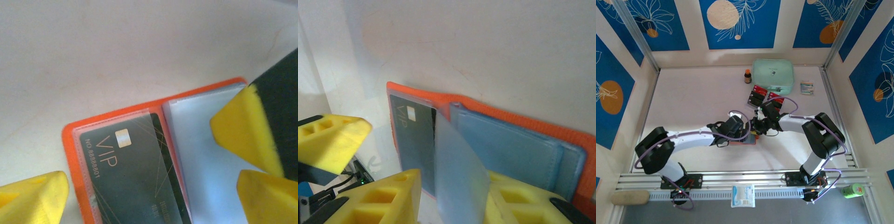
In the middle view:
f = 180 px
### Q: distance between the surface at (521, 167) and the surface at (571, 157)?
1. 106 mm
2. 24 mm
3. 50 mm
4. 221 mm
2

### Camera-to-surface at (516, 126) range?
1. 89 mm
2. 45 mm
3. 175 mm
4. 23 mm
1

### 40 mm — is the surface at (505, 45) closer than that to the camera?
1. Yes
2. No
2

